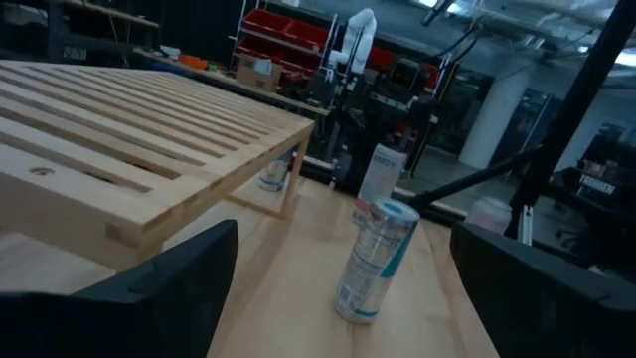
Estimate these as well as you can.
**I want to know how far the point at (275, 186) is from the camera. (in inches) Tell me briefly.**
Close to 24.3 inches.

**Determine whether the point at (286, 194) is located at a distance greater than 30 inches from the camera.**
no

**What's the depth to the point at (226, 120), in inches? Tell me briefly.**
Somewhere near 12.7 inches.

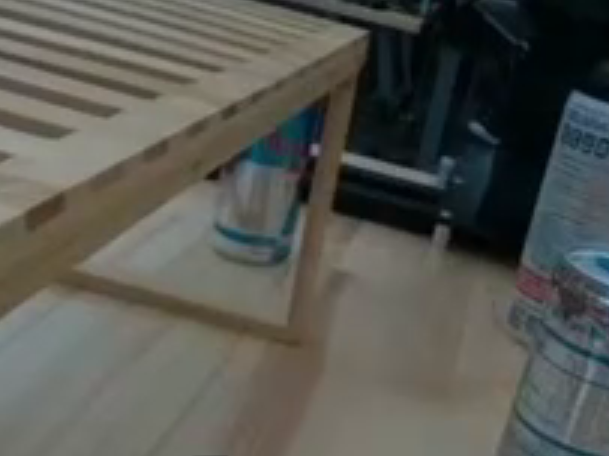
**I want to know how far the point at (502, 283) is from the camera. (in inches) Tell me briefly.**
Close to 26.5 inches.

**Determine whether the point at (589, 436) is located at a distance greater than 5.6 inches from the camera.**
yes

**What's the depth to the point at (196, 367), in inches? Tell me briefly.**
Somewhere near 18.9 inches.

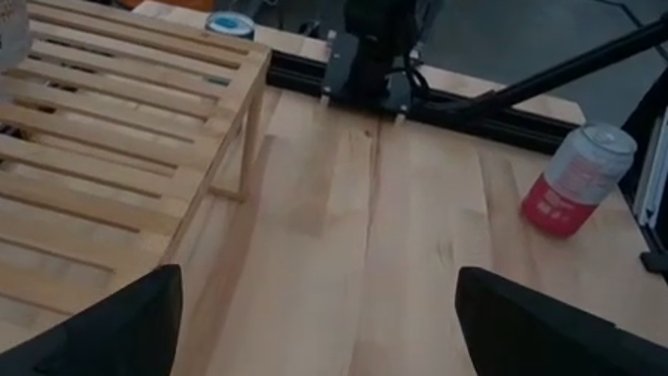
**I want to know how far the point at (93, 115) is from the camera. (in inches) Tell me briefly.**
Close to 11.3 inches.

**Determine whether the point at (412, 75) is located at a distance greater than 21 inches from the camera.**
yes

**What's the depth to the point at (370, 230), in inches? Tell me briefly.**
Somewhere near 20.2 inches.

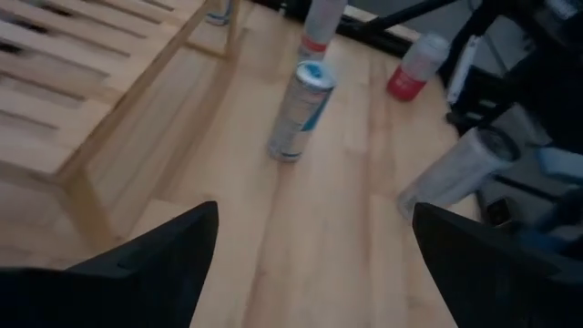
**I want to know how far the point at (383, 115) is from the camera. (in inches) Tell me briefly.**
Close to 21.8 inches.

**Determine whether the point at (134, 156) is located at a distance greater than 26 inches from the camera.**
no

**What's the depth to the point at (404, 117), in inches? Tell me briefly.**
Somewhere near 22.5 inches.

